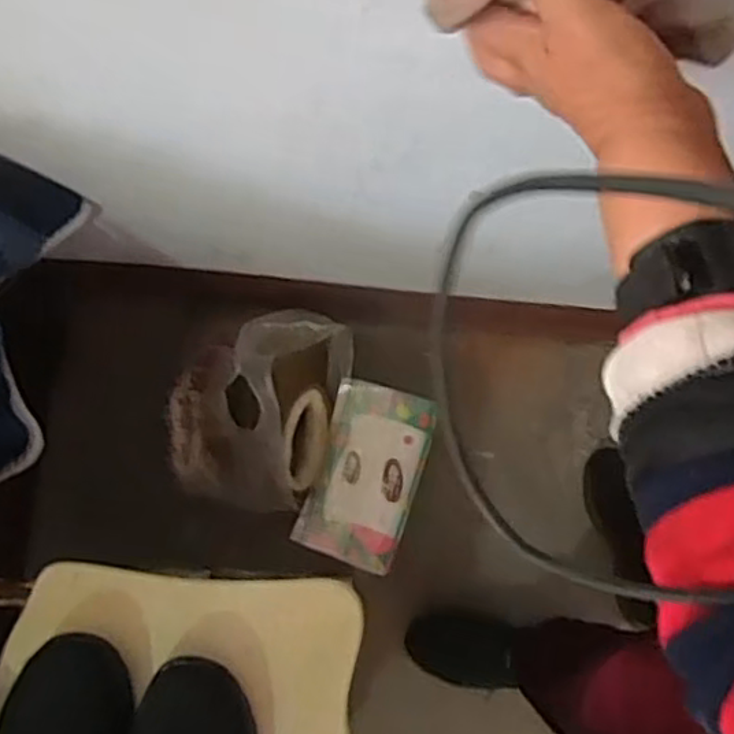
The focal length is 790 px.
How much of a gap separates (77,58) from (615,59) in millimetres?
364

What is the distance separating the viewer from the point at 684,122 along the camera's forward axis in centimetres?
31.7

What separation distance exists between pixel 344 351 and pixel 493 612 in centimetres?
39.6

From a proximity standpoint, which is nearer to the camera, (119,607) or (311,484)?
(119,607)

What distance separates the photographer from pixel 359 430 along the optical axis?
90.4 cm

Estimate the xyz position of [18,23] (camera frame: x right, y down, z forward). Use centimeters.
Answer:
(-21.6, -21.2, 49.1)

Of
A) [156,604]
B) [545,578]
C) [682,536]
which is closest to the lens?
[682,536]

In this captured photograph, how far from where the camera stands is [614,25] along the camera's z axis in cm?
31.9

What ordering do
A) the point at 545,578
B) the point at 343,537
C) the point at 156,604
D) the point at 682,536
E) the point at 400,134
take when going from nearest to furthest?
the point at 682,536, the point at 400,134, the point at 156,604, the point at 343,537, the point at 545,578

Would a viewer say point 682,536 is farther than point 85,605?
No

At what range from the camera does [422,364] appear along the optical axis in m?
1.095

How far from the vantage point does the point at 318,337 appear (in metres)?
0.902

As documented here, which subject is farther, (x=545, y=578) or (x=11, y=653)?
(x=545, y=578)

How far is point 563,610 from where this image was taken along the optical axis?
1.008 meters

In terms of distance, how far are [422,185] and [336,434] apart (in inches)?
13.32

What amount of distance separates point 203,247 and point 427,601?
0.522m

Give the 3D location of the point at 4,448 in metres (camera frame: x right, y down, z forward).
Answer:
(-0.307, 0.069, 0.668)

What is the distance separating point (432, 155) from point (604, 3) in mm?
302

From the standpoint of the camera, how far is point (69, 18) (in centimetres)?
48.5

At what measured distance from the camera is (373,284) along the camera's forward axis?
938 millimetres

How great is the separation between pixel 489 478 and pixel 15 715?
2.097 ft

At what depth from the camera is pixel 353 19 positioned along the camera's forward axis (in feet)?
1.522

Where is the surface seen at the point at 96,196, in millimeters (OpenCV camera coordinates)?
(-255, -160, 745)
